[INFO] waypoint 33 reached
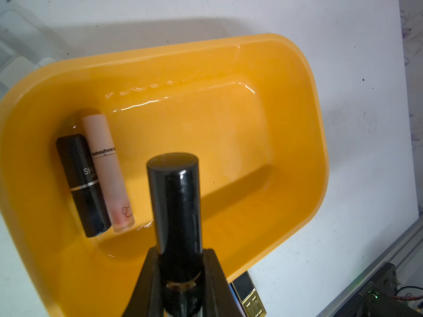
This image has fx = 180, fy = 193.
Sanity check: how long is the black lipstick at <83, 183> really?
~7.5 centimetres.
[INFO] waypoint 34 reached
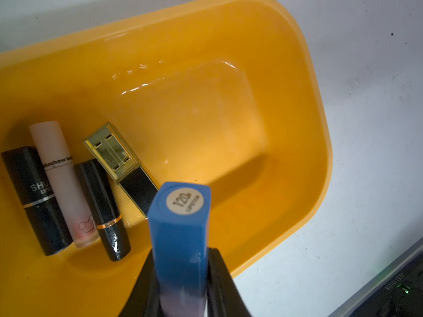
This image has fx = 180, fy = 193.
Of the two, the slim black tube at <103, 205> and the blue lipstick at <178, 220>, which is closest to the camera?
The blue lipstick.
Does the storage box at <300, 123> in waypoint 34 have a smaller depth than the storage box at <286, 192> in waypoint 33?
Yes.
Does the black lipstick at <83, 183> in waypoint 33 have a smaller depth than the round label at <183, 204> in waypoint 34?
No.
